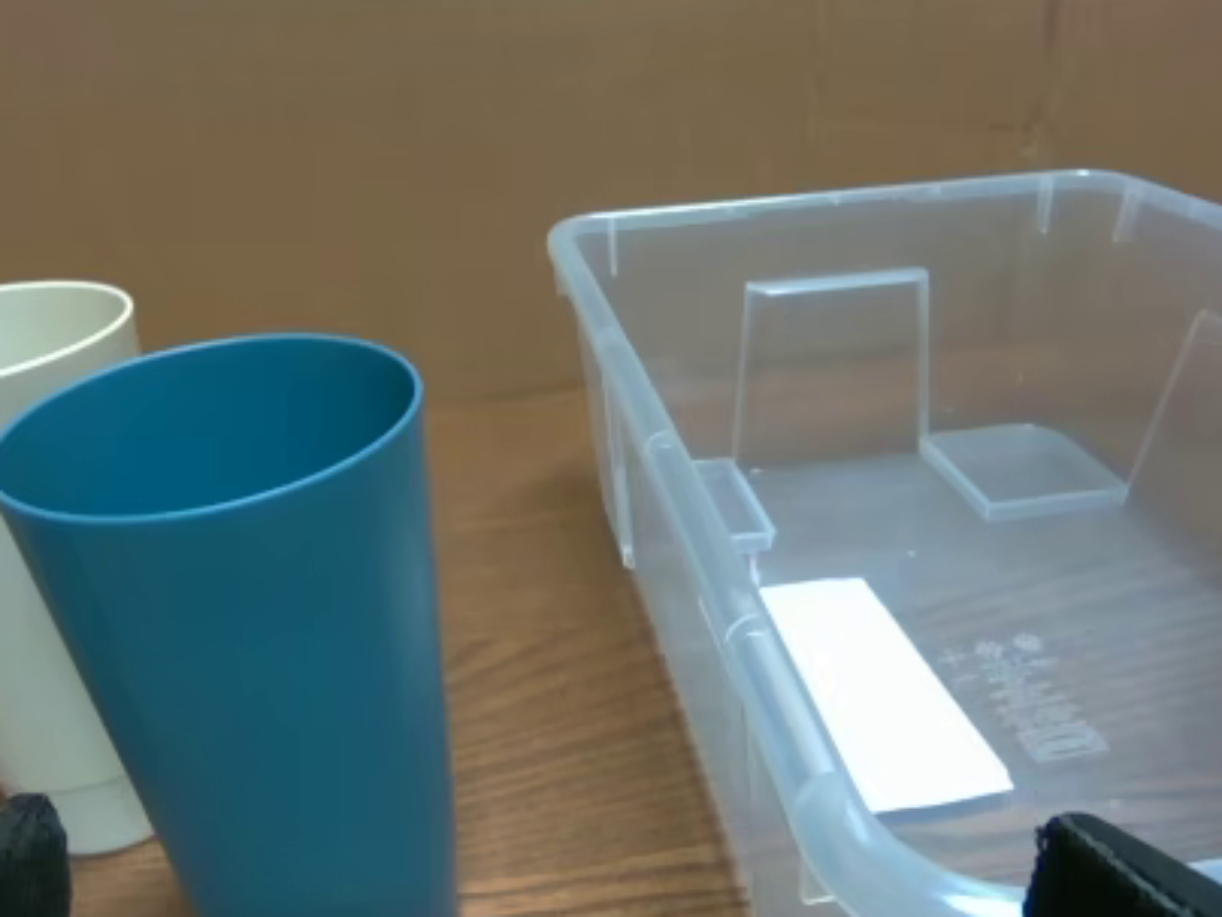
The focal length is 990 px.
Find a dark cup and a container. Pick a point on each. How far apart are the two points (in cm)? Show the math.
Dark cup: at (261, 755), depth ≈ 20.1 cm
Container: at (1026, 603), depth ≈ 39.9 cm
Offset across the image ≈ 25.2 cm
Depth offset = 39.9 - 20.1 = 19.8 cm
Total distance = √(offset across the image² + depth offset²) = √(25.2² + 19.8²) = 32.0 cm
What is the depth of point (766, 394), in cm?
47.9
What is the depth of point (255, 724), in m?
0.197
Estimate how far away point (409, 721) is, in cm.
22.2
